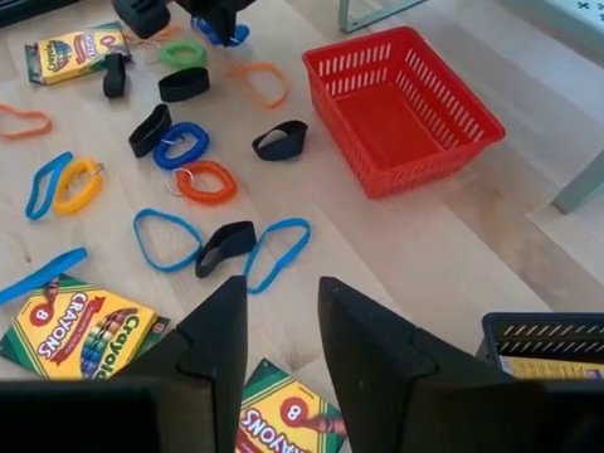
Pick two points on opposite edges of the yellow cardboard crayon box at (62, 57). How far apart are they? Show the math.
Actual size: about 11.3 cm
Opposite edges: (28, 67), (125, 40)
Apparent size = sqrt((125 - 28)^2 + (67 - 40)^2) = 101 px
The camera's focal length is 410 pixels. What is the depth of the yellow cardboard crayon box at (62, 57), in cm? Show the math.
Depth = focal length * actual size / apparent size = 410 * 11.3 / 101 = 45.9 cm
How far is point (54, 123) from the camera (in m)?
0.423
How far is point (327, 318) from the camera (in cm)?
9.8
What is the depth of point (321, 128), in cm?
40.0
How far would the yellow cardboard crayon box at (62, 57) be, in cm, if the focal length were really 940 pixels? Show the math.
Depth = focal length * actual size / apparent size = 940 * 11.3 / 101 = 105.2 cm
